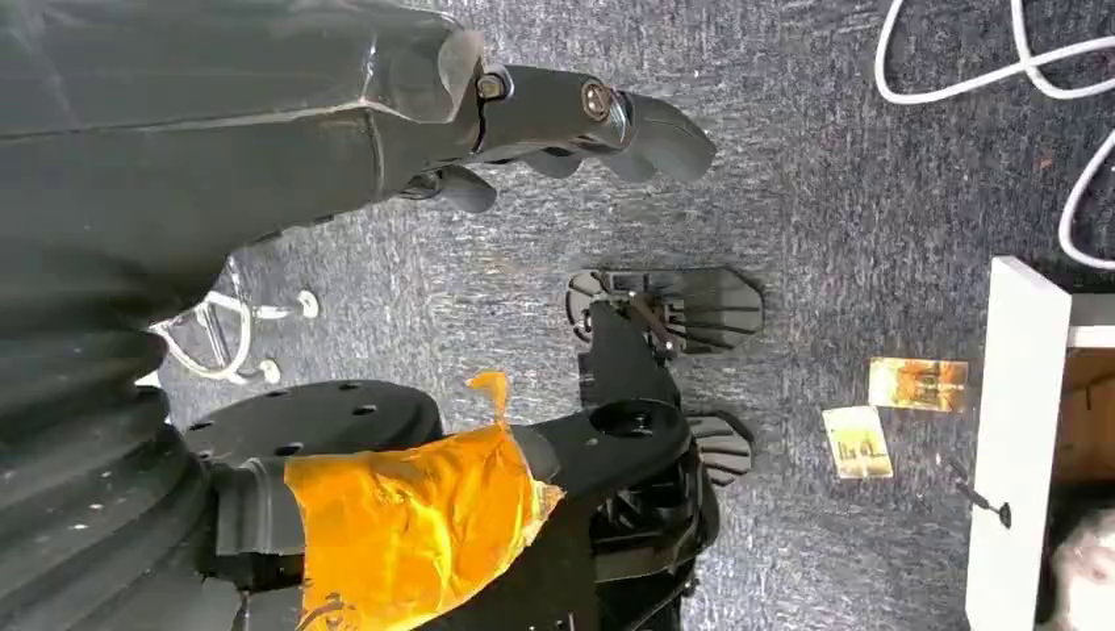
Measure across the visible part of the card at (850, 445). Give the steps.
Actual size ≈ 5.6 cm
Edges: (833, 450), (883, 436)
Size in the image = √((883 - 833)² + (450 - 436)²) = 52 px
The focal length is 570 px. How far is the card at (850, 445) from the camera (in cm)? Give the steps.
Depth = focal length · actual size / size in the image = 570 · 5.6 / 52 = 61.4 cm
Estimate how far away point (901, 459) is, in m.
0.625
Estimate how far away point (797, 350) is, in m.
0.640
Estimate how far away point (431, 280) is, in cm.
85.0
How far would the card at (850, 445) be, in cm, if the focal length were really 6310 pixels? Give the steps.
Depth = focal length · actual size / size in the image = 6310 · 5.6 / 52 = 679.5 cm
